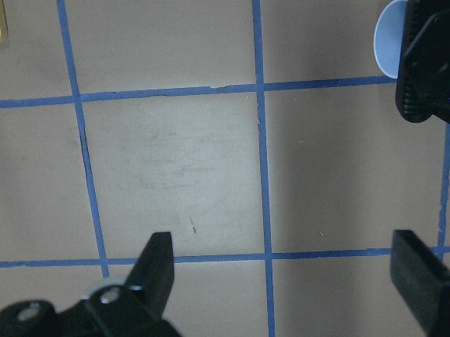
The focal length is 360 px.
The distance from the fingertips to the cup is 31.2cm.
